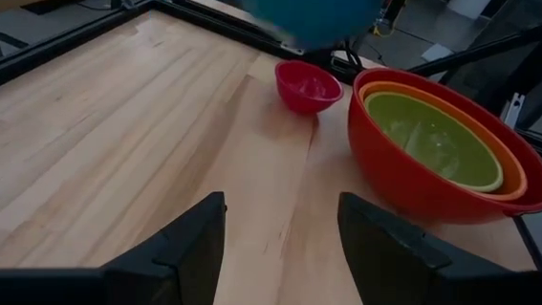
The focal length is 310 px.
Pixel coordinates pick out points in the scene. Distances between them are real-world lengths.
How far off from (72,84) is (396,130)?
1.526ft

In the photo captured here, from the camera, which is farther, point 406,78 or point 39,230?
point 406,78

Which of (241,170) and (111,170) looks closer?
(111,170)

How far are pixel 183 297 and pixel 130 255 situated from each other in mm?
13

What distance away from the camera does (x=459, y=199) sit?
31.1 cm

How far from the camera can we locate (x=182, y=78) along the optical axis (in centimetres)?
48.9

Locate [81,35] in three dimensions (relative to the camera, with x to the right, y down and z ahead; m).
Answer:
(-0.300, -0.185, 0.477)

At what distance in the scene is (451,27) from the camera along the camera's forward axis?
4.34 metres

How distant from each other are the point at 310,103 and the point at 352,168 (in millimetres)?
118

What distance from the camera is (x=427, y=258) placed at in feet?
0.21

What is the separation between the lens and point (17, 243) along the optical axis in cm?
25.0

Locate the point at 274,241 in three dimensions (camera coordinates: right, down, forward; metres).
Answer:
(0.004, 0.094, 0.327)

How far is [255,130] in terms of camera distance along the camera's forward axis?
1.478 feet

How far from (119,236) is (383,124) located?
380 mm

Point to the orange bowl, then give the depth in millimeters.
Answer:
[516, 183], 369 millimeters

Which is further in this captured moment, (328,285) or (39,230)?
(328,285)

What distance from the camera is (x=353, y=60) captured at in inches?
26.35

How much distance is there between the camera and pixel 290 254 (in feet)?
1.05
